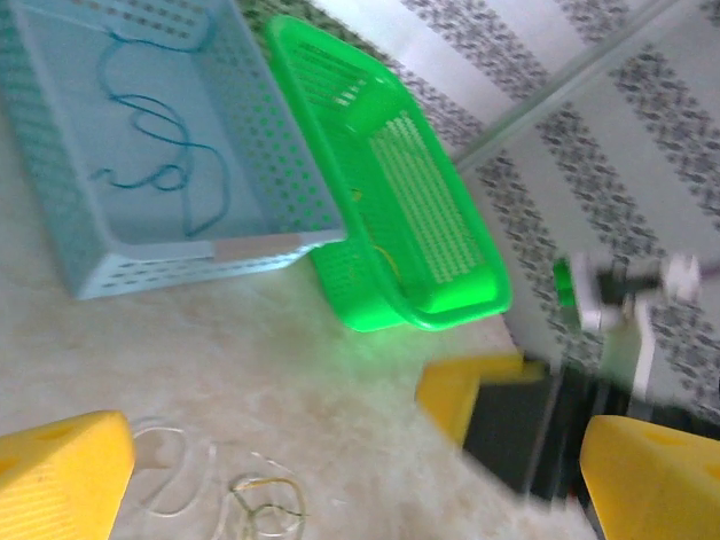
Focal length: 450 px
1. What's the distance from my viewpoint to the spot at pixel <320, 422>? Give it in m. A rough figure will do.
0.38
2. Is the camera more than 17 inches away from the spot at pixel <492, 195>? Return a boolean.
true
